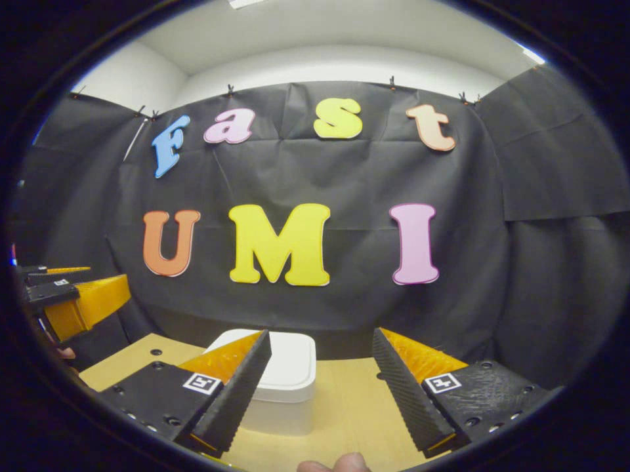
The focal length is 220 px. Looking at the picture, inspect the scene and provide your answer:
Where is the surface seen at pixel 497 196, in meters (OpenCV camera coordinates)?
(0.740, -0.196, 0.590)

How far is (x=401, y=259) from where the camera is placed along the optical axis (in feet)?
2.08

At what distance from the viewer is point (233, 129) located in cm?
74.8

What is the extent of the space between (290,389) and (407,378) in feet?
0.87

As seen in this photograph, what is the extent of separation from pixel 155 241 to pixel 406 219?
3.212 feet

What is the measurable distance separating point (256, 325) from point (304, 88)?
1.17m

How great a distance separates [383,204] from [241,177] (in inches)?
20.50

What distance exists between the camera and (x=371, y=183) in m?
0.69

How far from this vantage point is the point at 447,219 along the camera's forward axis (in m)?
0.62

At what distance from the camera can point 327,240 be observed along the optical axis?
678 mm

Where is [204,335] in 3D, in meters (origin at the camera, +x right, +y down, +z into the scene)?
(-0.436, 0.432, 0.643)

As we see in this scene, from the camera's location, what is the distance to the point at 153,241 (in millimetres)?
689

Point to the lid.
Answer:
(288, 367)

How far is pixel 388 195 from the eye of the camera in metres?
0.67

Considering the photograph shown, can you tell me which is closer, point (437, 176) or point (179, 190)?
point (437, 176)

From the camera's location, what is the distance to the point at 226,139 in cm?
74.3
